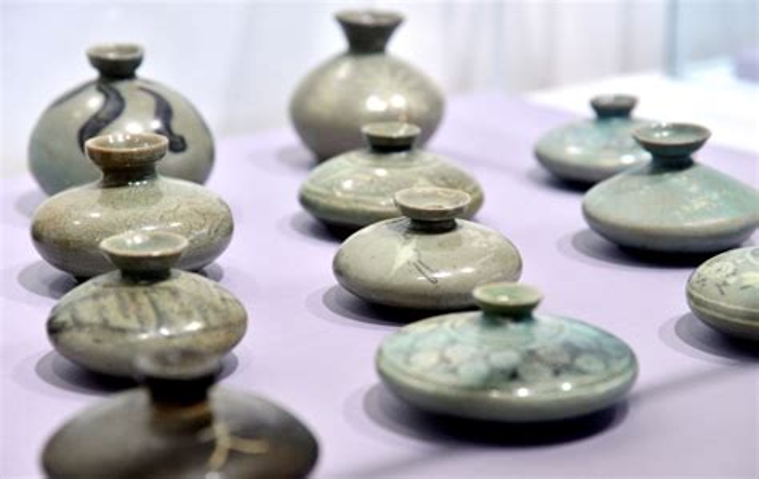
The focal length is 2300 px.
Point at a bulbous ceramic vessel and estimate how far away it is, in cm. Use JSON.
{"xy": [505, 361], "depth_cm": 83.7}
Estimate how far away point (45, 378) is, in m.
0.910
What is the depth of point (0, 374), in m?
0.919
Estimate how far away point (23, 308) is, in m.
1.000
